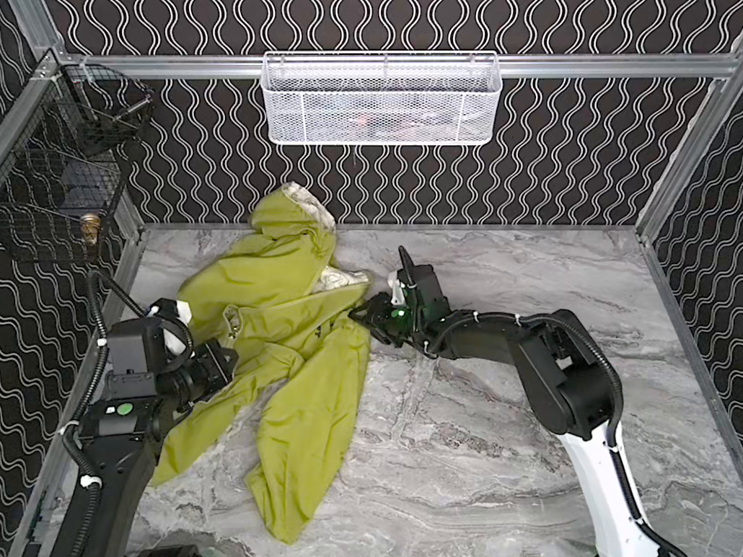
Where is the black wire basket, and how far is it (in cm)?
(53, 181), 94.9 cm
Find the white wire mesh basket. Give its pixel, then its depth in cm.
(447, 105), 96.0 cm
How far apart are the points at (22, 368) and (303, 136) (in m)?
0.593
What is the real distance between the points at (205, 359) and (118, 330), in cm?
12.9
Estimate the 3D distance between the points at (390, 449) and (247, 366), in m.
0.294
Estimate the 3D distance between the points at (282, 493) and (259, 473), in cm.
4.8
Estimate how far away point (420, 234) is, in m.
1.213
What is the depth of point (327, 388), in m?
0.928
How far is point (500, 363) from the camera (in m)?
0.715
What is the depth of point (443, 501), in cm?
85.2
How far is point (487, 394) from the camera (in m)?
0.970
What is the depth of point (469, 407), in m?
0.953
